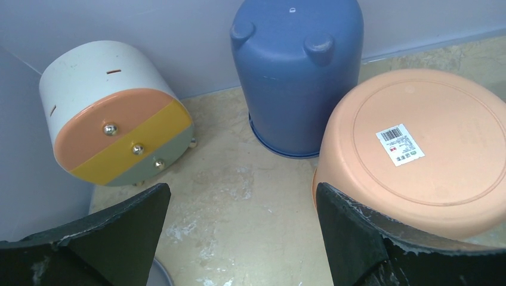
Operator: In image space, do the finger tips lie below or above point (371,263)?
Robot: above
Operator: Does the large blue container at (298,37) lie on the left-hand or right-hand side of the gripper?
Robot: right
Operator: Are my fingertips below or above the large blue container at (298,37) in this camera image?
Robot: below
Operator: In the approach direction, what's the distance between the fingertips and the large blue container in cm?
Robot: 25.1
